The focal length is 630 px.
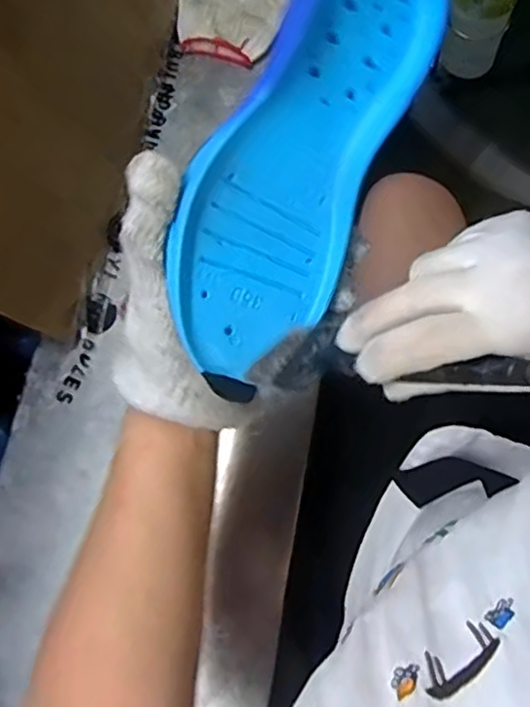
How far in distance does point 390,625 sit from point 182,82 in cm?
50.0

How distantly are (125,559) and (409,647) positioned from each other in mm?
150

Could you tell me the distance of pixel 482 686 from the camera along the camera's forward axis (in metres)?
0.202

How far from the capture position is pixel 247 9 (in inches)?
22.58

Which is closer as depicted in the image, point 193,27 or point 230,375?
point 230,375

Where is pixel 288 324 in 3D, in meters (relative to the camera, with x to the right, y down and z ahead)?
(0.013, -0.017, 0.340)

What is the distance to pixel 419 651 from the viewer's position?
8.96 inches

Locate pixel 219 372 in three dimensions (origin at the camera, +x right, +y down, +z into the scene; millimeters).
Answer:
(-22, 7, 330)

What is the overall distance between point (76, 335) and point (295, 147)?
11.44 inches

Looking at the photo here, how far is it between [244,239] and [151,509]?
14.2cm

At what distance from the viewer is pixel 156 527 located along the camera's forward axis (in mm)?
337

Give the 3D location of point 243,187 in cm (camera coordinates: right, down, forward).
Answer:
(-1.1, -8.6, 31.7)

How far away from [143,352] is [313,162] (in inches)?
5.14

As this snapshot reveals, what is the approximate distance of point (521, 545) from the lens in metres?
0.243

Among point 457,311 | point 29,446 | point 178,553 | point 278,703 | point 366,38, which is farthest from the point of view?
point 29,446

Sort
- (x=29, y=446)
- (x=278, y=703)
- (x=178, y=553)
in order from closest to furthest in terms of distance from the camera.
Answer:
(x=178, y=553) → (x=278, y=703) → (x=29, y=446)

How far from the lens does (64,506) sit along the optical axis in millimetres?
517

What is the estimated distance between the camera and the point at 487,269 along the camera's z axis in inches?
9.82

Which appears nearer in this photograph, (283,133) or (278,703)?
(283,133)

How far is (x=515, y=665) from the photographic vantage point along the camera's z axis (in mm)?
200

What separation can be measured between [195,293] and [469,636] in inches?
7.47

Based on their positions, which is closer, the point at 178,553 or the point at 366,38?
the point at 366,38

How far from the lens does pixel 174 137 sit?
0.569m
